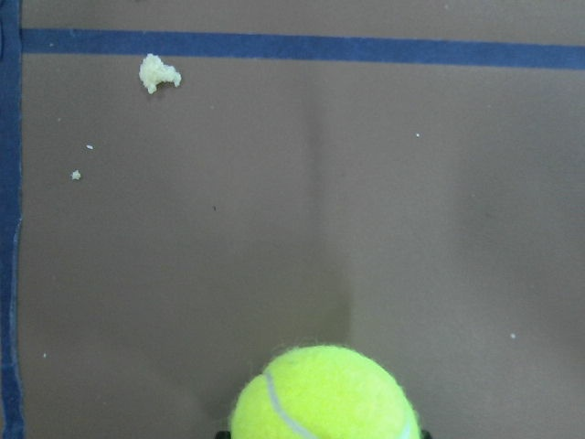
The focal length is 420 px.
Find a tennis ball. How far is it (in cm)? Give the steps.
Pixel: (315, 392)
Edge pixels: (241, 392), (402, 392)
Apparent size = 402 − 241 = 161 px
Physical size ≈ 5.9 cm
Distance = focal length × physical size ÷ apparent size = 420 × 5.9 ÷ 161 = 15.4 cm
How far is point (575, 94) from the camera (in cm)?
17.7
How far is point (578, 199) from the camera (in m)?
0.180
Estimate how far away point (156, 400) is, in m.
0.185
